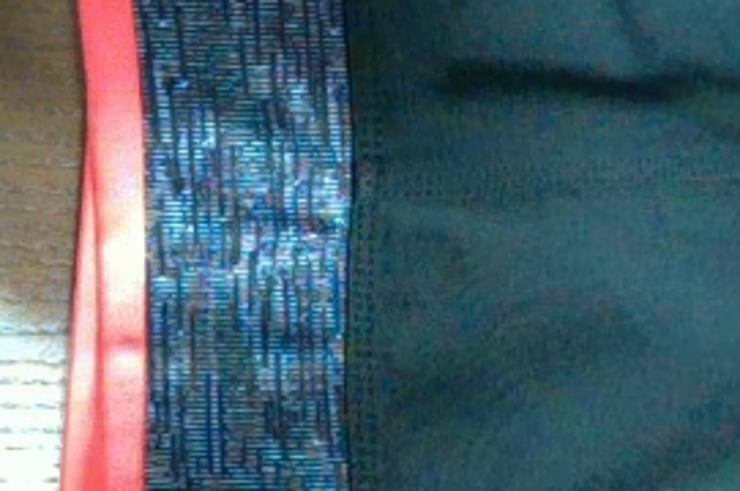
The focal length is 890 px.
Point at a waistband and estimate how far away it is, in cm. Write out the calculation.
Pixel: (236, 219)
Endpoints: (151, 301), (345, 297)
Span in pixels = sqrt((345 - 151)**2 + (301 - 297)**2) = 194 px
Actual span ~ 3.8 cm
Depth = focal length * actual span / span in pixels = 890 * 3.8 / 194 = 17.4 cm
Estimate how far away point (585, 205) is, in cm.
18.8
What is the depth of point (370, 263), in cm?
17.8
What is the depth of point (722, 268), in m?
0.200
